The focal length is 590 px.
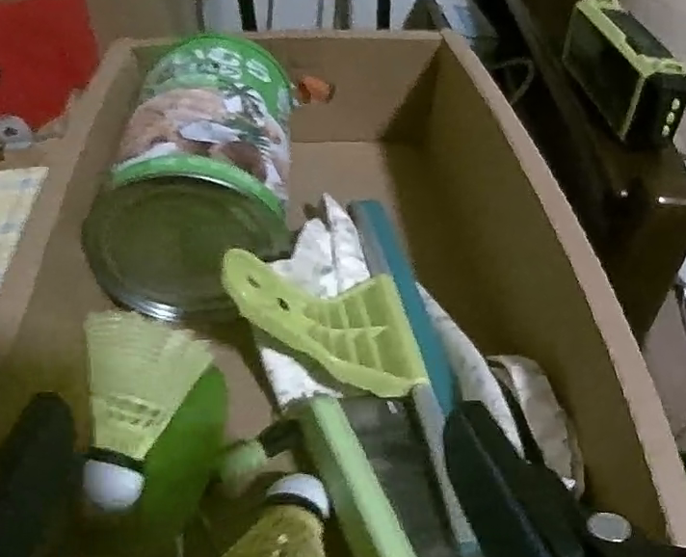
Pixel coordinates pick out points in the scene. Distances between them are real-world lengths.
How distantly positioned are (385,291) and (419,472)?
0.340 ft

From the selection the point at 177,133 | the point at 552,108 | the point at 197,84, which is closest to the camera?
the point at 177,133

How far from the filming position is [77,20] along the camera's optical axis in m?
0.565

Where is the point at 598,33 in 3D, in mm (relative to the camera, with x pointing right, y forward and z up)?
(247, 489, 222)

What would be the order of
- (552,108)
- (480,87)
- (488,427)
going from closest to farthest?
(488,427)
(480,87)
(552,108)

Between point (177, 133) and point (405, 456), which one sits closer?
point (405, 456)

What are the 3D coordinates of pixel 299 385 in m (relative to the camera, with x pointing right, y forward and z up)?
(-0.020, 0.273, -0.050)

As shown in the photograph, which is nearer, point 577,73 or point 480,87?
point 480,87

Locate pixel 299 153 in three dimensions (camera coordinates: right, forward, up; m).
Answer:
(-0.031, 0.419, 0.089)

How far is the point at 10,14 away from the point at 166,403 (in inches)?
20.46

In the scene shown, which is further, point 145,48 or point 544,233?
point 145,48

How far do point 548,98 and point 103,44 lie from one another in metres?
0.545

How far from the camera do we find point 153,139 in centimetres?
25.9

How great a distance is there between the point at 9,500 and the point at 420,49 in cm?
37.1

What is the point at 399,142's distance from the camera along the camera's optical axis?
16.96 inches

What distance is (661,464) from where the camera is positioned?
0.554 ft

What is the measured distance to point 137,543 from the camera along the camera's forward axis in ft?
0.736

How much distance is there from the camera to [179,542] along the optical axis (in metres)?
0.227

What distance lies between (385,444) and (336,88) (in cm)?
25.4

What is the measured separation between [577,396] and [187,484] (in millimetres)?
164

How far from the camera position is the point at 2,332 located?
0.621ft

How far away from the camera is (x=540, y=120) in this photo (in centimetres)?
64.8

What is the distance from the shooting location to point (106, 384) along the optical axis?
0.233 meters
